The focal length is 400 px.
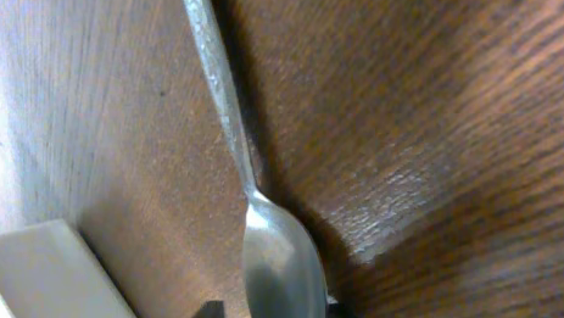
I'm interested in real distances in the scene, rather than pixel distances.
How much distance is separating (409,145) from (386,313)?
0.132 ft

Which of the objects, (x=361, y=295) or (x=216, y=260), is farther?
(x=216, y=260)

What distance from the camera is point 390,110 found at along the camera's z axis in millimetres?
67

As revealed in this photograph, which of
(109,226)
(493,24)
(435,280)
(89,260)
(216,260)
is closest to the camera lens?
(493,24)

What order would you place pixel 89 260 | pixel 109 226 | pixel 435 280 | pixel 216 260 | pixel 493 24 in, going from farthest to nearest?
pixel 89 260, pixel 109 226, pixel 216 260, pixel 435 280, pixel 493 24

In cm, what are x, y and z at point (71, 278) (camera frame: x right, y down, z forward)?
(-10.4, 5.9, 18.9)

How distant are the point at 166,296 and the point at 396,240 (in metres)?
0.13

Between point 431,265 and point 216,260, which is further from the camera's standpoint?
point 216,260

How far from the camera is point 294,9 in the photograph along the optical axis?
72 mm

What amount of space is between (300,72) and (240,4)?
0.02 m

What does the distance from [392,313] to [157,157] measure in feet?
0.27

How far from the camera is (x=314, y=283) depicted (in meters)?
0.09

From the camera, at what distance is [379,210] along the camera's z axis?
7.6 centimetres

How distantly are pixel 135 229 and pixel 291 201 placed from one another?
96 millimetres

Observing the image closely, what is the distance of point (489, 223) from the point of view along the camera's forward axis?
6.3 centimetres

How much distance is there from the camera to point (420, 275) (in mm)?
75

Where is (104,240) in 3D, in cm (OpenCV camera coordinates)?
(-9.0, 4.1, 19.5)

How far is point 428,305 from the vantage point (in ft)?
0.25

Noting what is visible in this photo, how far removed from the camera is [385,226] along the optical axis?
3.01 inches

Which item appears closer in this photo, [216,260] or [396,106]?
[396,106]

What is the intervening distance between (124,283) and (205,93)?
0.469 ft

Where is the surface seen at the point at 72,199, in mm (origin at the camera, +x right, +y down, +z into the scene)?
(-110, 21, 204)

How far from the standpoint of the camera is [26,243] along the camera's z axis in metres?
0.18
